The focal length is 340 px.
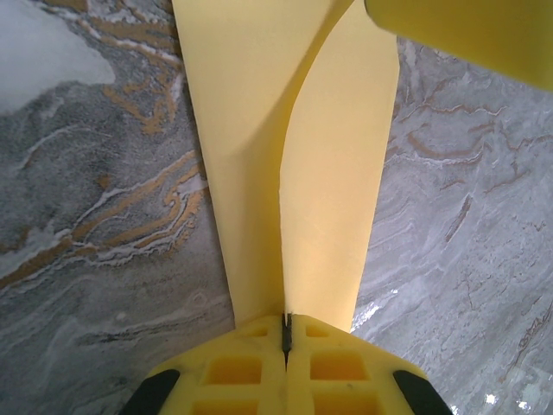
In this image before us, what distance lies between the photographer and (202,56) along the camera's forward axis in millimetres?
73

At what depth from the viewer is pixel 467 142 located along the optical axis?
0.139 meters

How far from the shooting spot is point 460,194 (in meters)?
0.141

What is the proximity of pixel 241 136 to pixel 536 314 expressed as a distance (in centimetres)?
22.7

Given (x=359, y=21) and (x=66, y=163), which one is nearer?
(x=66, y=163)

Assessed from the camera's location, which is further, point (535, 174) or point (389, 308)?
point (535, 174)

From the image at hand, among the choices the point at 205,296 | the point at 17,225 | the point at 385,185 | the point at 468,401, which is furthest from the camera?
the point at 468,401

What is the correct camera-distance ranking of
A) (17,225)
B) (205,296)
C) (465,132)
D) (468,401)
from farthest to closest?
(468,401)
(465,132)
(205,296)
(17,225)

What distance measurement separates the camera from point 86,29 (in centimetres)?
6.2

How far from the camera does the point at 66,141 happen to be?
62 millimetres

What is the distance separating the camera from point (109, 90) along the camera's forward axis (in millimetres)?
65

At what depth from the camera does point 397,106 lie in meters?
0.112

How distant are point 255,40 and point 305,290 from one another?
0.219ft

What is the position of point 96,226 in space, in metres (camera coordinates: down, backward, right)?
(0.004, -0.067, -0.037)

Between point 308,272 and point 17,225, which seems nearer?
point 17,225

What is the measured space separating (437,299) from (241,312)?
0.307ft

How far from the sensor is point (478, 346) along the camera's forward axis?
168 mm

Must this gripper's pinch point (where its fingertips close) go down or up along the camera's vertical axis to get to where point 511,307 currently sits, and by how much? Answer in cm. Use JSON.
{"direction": "down", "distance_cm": 2.0}

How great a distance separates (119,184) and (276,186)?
3.7 centimetres

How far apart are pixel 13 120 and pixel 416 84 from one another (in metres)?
0.113

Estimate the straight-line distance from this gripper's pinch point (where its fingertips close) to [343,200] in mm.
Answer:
42

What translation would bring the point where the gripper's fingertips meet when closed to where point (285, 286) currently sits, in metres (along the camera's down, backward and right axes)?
(-0.013, 0.000, 0.000)

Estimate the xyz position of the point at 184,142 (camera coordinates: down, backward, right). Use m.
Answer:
(-0.014, -0.074, -0.021)

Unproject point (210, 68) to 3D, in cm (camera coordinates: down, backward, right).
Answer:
(-3.1, -7.5, -1.6)

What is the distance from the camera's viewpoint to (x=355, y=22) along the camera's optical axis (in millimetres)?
95

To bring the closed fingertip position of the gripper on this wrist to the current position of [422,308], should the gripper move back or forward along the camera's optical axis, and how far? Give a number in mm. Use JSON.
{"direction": "forward", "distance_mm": 43}
